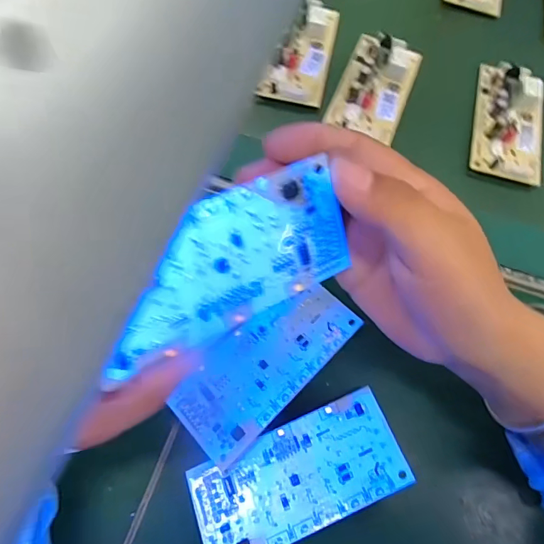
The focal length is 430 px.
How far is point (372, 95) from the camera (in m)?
0.347
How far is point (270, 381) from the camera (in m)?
0.251
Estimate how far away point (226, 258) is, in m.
0.171
